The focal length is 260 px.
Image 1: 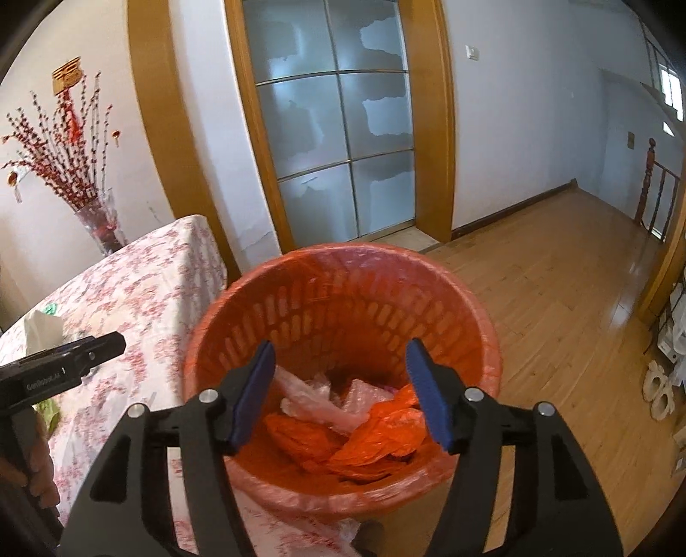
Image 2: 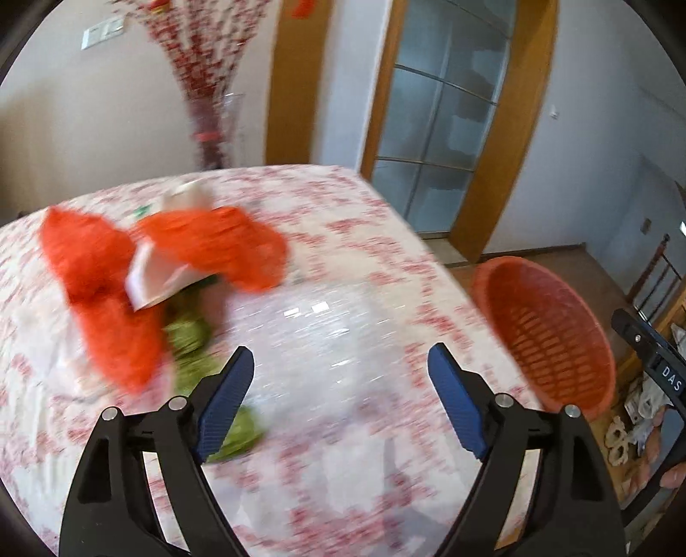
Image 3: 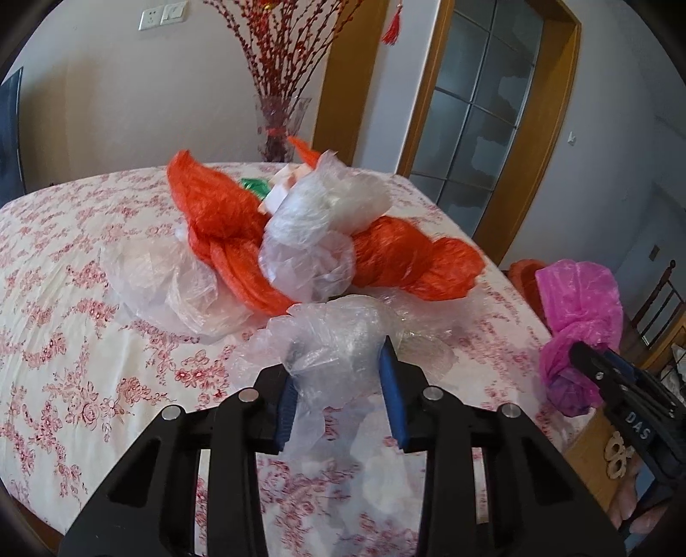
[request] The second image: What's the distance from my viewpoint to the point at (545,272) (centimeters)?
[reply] 35.5
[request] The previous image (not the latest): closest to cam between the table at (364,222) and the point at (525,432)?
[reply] point at (525,432)
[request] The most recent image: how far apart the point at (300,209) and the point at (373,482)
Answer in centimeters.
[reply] 17.4
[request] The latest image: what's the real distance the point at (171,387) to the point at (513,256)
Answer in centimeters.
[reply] 210.5
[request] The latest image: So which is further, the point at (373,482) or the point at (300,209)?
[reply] point at (300,209)
